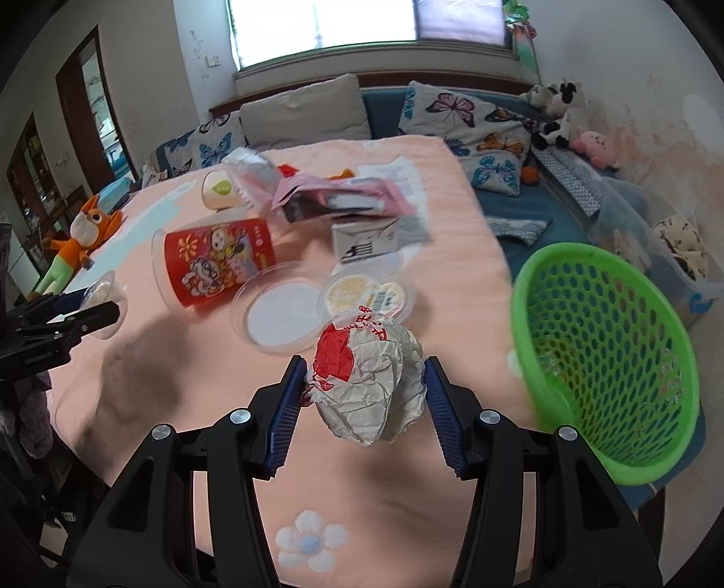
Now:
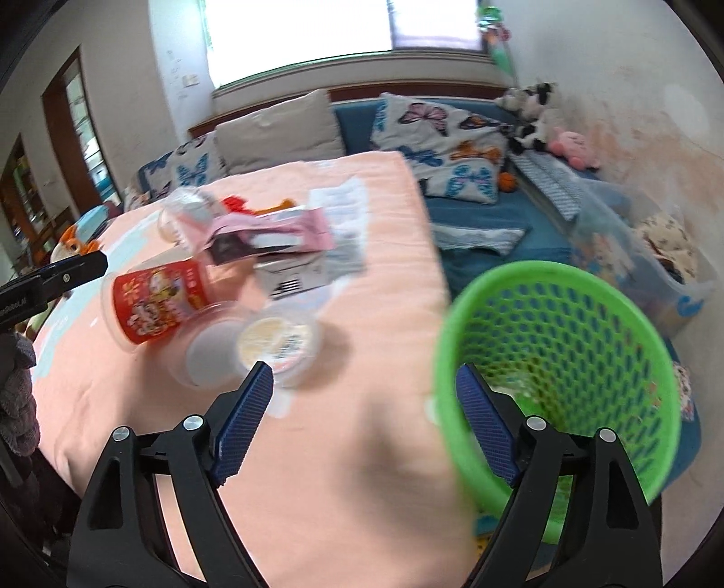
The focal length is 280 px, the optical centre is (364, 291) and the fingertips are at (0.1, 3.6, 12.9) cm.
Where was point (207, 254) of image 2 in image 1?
[280, 212]
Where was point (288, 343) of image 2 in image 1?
[378, 299]
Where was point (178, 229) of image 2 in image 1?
[241, 188]
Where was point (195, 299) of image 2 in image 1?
[260, 258]
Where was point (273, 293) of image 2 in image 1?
[344, 256]
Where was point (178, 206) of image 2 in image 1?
[242, 165]
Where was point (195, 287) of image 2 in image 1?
[262, 246]
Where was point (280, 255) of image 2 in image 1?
[358, 217]
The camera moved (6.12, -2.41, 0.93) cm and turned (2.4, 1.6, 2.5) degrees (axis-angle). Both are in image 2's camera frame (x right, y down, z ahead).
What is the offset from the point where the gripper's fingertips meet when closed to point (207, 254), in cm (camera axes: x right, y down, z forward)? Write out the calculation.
Same point in image 1: (280, 212)
Lens distortion: too large to triangulate
Depth ≈ 22.5 cm
Right of the camera ≈ -14.3 cm
Down from the camera ≈ -3.4 cm
From the fingertips = (right, down, depth) − fingertips = (-14.3, -3.4, 22.5) − (0.1, 3.6, 12.9) = (-14.4, -7.0, 9.6) cm
Is that point where the fingertips would close? no
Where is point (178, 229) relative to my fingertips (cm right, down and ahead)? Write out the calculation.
Same point in image 1: (241, 188)
Lens distortion: too large to triangulate
Depth ≈ 24.1 cm
Right of the camera ≈ -19.5 cm
Down from the camera ≈ -6.5 cm
From the fingertips = (right, down, depth) − fingertips = (-19.5, -6.5, 24.1) − (0.1, 3.6, 12.9) = (-19.6, -10.1, 11.2) cm
Is that point where the fingertips would close? no
